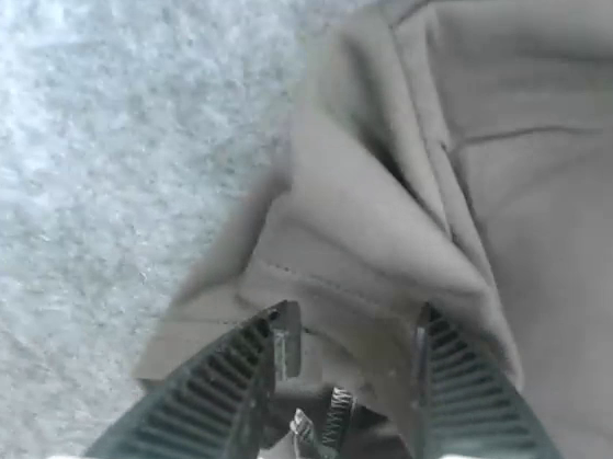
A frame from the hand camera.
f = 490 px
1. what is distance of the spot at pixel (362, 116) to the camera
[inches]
about 4 in
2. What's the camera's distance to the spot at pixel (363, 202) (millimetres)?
about 117 mm
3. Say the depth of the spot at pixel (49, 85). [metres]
about 0.12 m
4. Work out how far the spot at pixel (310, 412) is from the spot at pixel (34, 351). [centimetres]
about 9 cm
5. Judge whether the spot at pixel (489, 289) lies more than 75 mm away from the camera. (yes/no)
yes
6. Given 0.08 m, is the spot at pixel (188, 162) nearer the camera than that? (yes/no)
no
